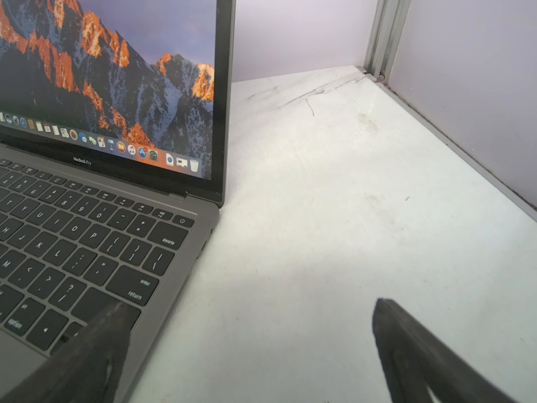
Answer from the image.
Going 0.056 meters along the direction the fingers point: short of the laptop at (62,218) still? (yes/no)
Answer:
Yes.
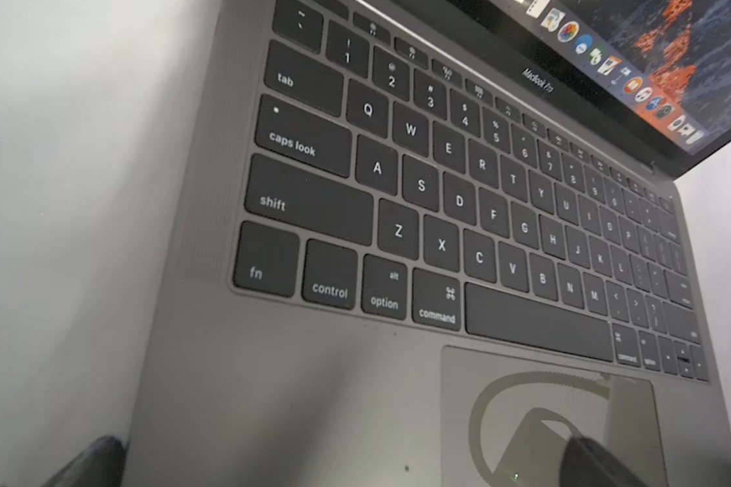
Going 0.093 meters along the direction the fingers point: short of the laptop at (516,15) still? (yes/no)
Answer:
Yes.
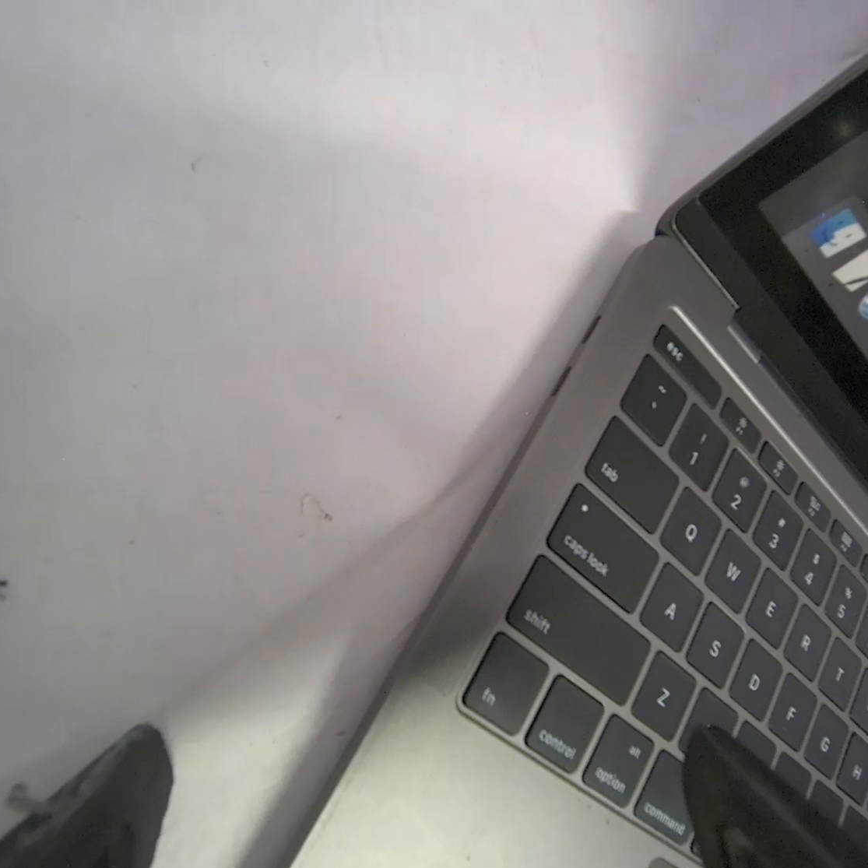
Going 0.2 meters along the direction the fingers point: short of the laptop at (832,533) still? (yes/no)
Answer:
No.
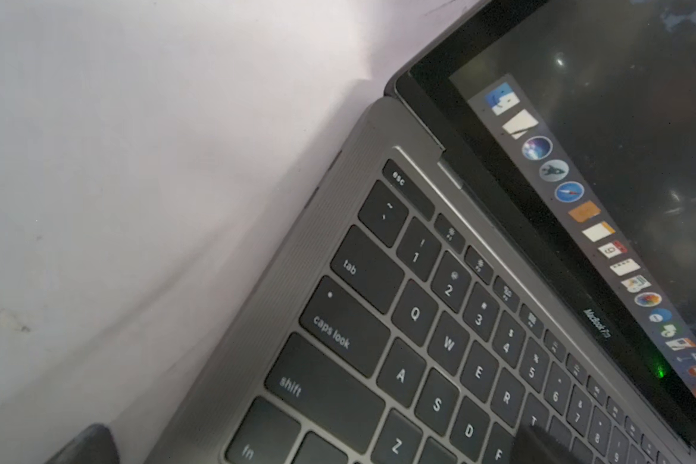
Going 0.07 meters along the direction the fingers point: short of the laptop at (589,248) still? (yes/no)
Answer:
Yes.
